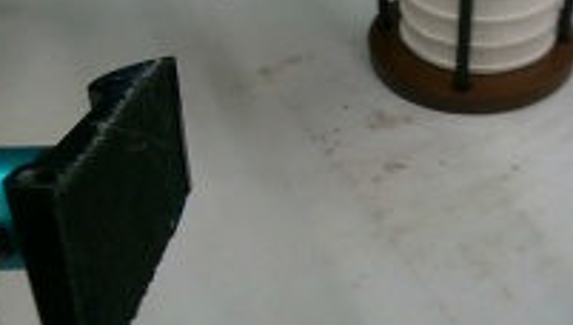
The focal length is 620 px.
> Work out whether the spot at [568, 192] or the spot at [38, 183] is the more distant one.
The spot at [568, 192]
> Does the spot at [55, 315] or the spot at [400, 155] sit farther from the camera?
The spot at [400, 155]
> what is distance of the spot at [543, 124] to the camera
10.6 in
